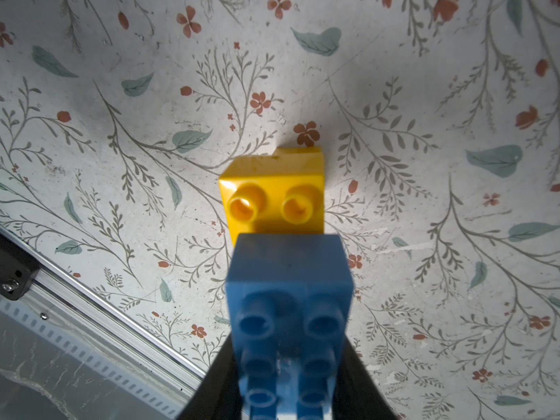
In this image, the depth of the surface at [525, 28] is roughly 11.7 cm.
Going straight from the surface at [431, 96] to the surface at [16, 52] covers 27.5 cm.
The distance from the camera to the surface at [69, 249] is 24.0 cm.
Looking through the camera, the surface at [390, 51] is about 13.1 cm away.
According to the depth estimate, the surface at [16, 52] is 16.6 cm from the camera.
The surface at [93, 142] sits 18.6 cm from the camera.
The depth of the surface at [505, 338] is 20.5 cm.
